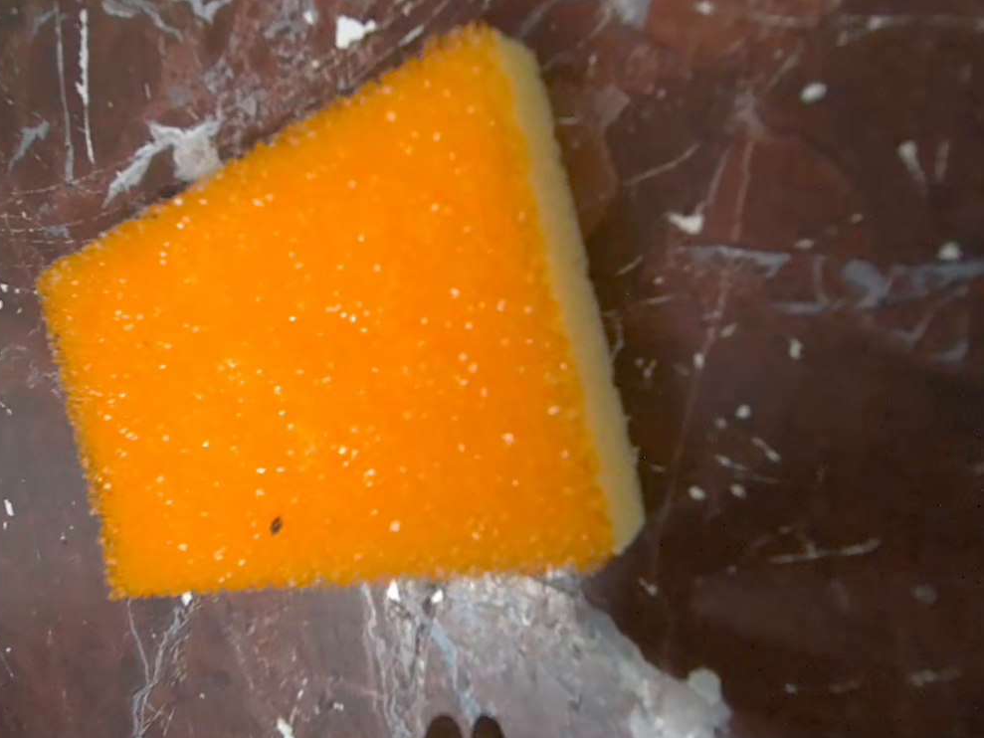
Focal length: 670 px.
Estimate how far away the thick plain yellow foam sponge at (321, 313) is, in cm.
9.9
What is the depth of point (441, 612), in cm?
12.7
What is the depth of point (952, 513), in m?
0.08
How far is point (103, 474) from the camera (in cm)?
14.1
